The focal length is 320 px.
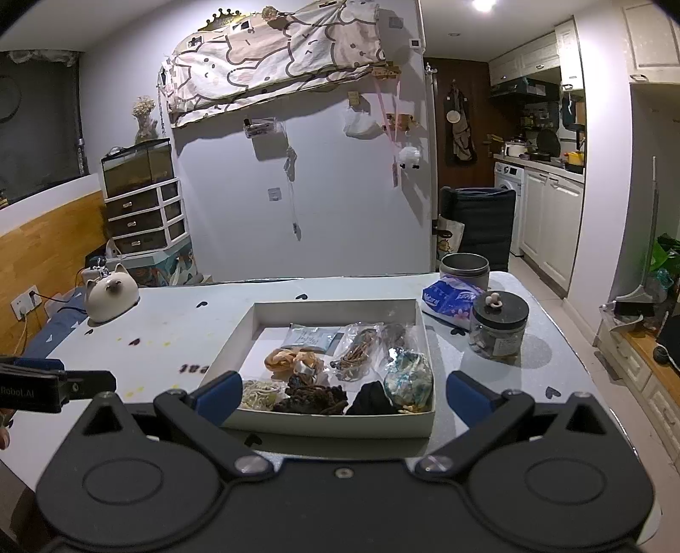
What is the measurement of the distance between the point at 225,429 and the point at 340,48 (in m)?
1.28

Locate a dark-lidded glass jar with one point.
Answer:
(499, 327)

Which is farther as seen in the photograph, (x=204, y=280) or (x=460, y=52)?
(x=460, y=52)

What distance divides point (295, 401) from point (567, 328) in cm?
191.3

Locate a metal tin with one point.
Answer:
(463, 267)

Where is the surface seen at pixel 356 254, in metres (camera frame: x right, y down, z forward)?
(0.047, -0.182, 1.393)

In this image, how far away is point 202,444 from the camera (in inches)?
2.52

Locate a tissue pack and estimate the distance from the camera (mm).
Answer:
(451, 299), 568 mm

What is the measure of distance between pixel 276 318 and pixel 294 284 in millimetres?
185

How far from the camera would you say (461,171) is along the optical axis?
3.01 meters

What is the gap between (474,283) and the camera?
0.62 metres

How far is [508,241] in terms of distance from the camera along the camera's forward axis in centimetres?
136.5

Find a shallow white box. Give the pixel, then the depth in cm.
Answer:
(255, 317), 60.0 cm

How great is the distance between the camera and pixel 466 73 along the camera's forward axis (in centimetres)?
253.0

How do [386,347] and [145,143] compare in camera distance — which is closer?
[386,347]

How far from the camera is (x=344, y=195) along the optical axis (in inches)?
50.23

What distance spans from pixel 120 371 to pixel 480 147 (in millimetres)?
3476

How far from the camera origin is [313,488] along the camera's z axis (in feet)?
0.17

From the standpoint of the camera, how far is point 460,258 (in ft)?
2.28

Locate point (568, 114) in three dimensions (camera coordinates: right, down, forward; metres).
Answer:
(1.892, -1.532, 1.850)

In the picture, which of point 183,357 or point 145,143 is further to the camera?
point 145,143
